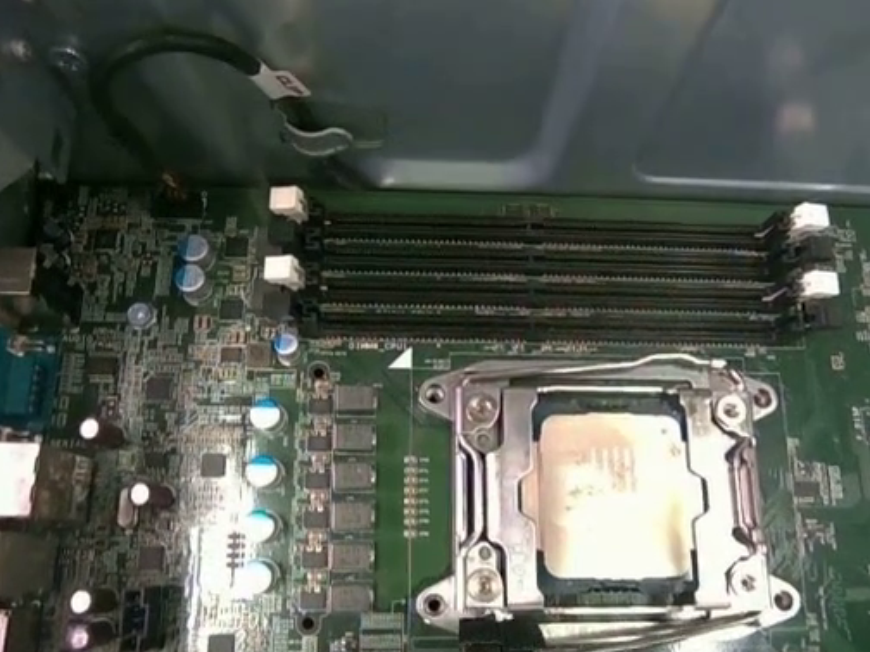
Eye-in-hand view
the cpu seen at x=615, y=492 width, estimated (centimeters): 4.6
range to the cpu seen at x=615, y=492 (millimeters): 181
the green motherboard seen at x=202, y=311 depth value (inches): 7.6
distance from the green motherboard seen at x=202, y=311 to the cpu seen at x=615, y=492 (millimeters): 125
